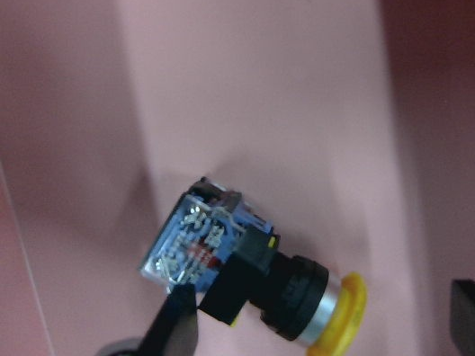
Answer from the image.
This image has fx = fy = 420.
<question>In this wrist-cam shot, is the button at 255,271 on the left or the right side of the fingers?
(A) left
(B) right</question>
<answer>A</answer>
